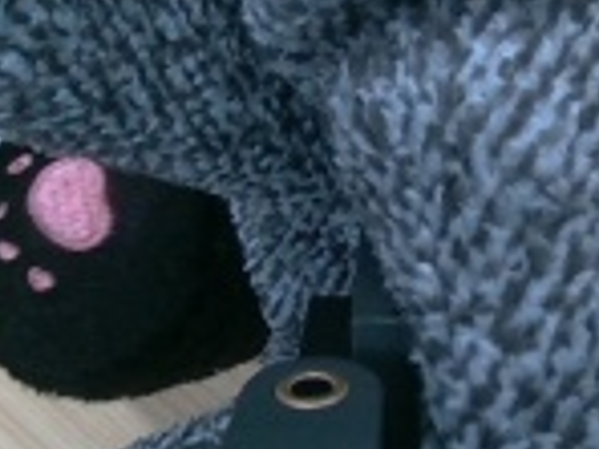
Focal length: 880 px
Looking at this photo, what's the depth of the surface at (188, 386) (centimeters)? Its depth is about 23.5 centimeters.
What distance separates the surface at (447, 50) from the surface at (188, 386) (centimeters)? Roughly 17.7 centimeters.
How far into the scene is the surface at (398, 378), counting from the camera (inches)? About 3.1 inches.
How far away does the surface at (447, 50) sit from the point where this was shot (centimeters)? 7.2 centimeters.
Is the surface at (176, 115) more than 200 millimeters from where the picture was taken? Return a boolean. False
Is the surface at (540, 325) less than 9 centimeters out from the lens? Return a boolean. True
